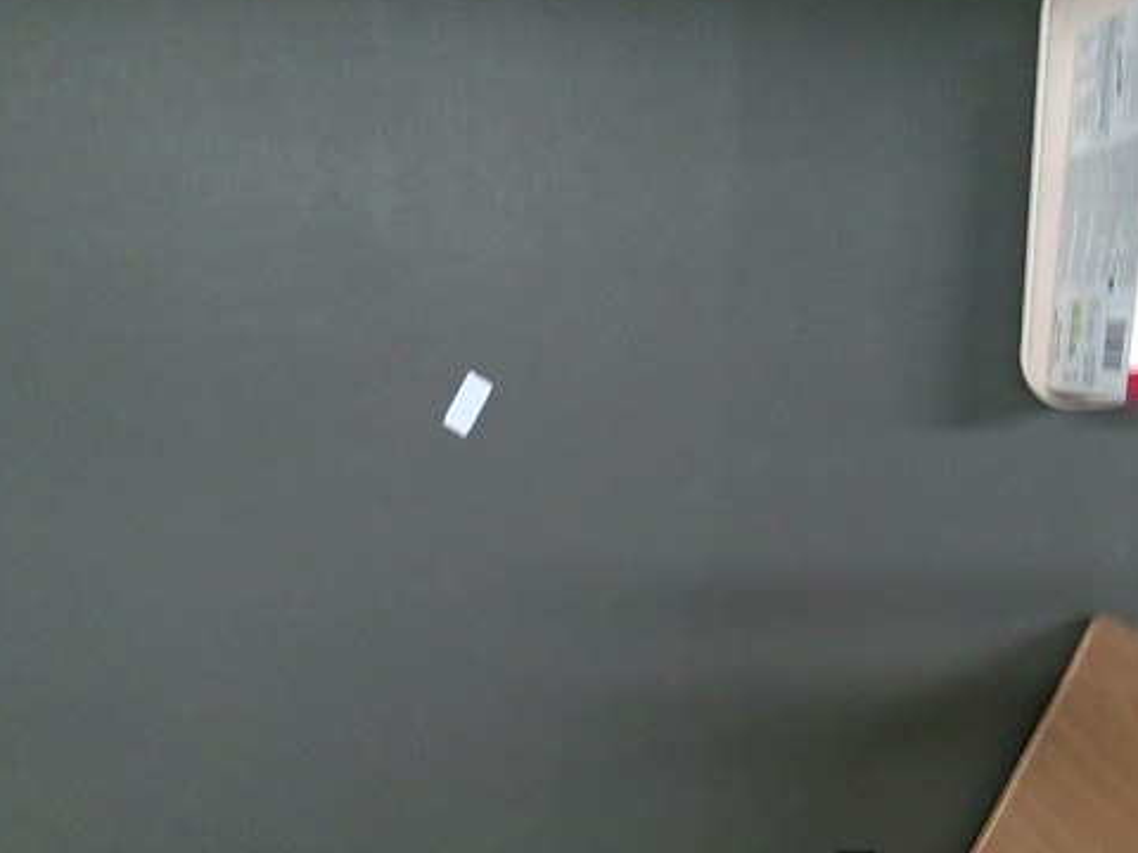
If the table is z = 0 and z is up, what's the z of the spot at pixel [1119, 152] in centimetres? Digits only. 6.8
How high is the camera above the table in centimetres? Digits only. 59.9
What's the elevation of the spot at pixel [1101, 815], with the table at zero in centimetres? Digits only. 10.8
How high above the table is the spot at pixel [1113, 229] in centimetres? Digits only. 6.9
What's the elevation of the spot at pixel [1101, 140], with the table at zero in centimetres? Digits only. 4.7
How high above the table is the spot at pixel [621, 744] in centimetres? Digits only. 0.0
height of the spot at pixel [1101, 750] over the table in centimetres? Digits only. 8.0
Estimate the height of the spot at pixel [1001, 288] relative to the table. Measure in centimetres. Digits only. 0.0
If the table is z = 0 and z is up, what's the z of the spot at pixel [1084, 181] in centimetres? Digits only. 3.2
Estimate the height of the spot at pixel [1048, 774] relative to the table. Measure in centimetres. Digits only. 4.3
